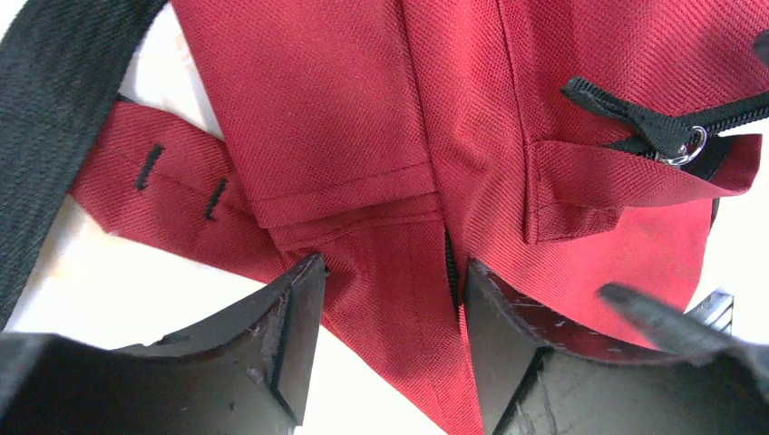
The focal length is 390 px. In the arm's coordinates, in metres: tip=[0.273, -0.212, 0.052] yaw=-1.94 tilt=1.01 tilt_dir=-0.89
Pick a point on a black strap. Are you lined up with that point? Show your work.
Black strap: pixel (71, 41)
Where the gripper would land, going straight down: (390, 268)
Error right in the image ≈ -0.093 m
Error up in the image ≈ 0.068 m
Image right, in the arm's axes = (cos(yaw), sin(yaw)) = (cos(-1.94), sin(-1.94)) = (-0.361, -0.933)
Image up, in the arm's axes = (-sin(yaw), cos(yaw)) = (0.933, -0.361)
Move = error right × image right + error up × image up = -0.093 × (-0.361, -0.933) + 0.068 × (0.933, -0.361) = (0.097, 0.062) m
Goal = tip + move = (0.273, -0.212) + (0.097, 0.062) = (0.370, -0.150) m
Distance to move = √(0.097² + 0.062²) = 0.115 m
Lined up (within 0.02 m)? 0.115 ≥ 0.02, so no
